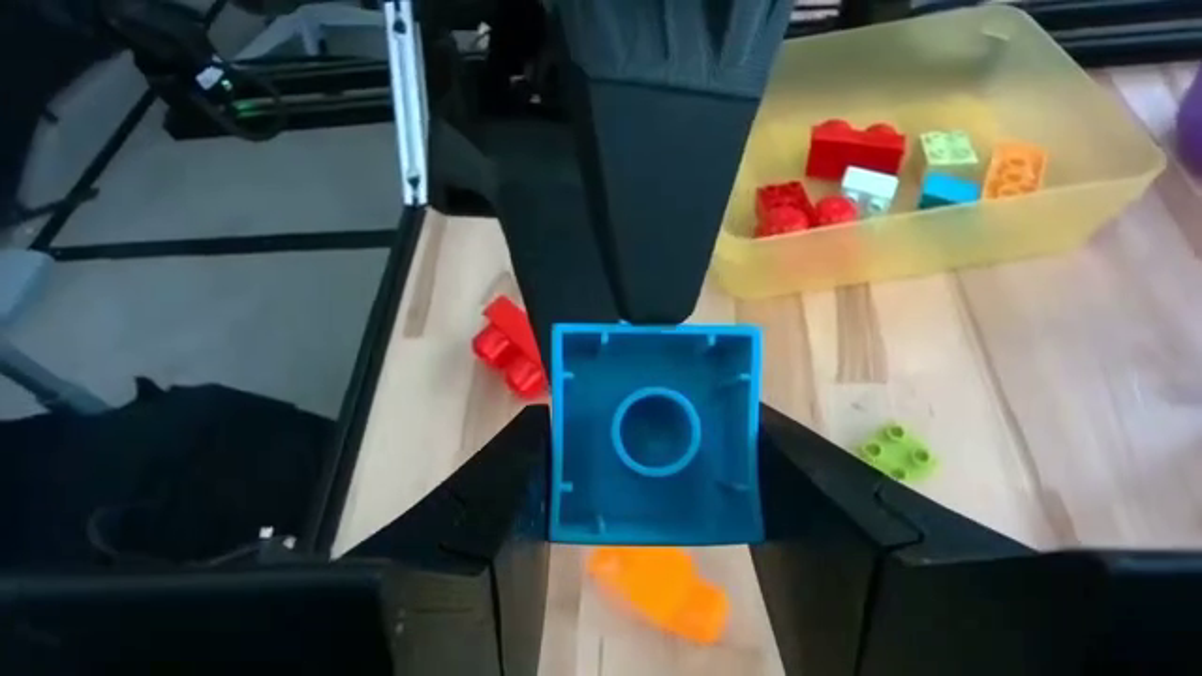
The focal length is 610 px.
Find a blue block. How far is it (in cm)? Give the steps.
Position in the image: (656, 436)
Opposite edges: (655, 543), (658, 327)
Size in the image = sqrt((658 - 655)^2 + (543 - 327)^2) = 216 px
Actual size ≈ 3.1 cm
Depth = focal length * actual size / size in the image = 610 * 3.1 / 216 = 8.8 cm
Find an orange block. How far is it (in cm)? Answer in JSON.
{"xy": [654, 583], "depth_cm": 26.3}
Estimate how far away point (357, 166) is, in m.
1.917
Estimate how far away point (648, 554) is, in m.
0.261
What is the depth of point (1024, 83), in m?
0.439
